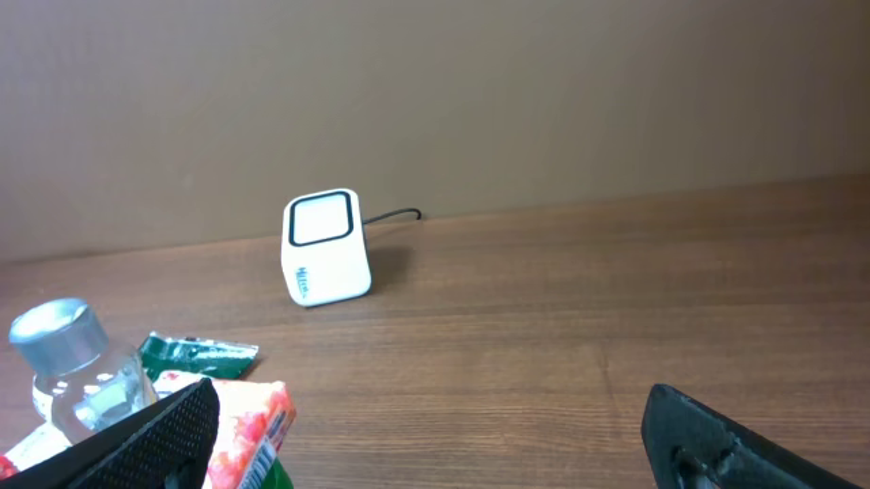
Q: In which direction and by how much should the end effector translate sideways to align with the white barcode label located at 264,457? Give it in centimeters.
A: 7.4cm to the left.
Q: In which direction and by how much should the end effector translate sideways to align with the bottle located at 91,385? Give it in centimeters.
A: 16.2cm to the left.
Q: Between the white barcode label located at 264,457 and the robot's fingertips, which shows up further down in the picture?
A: The white barcode label located at 264,457 is further down in the picture.
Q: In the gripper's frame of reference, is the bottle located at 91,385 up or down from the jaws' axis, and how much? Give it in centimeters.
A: It's 7.7cm down.
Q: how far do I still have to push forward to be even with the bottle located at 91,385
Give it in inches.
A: About 3.5in along the axis.
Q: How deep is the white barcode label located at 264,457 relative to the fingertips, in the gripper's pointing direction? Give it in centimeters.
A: It's 6.4cm.
